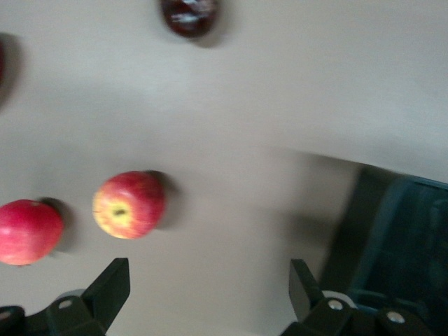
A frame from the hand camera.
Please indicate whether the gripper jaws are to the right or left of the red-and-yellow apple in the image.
Right
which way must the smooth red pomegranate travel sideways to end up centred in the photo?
Right
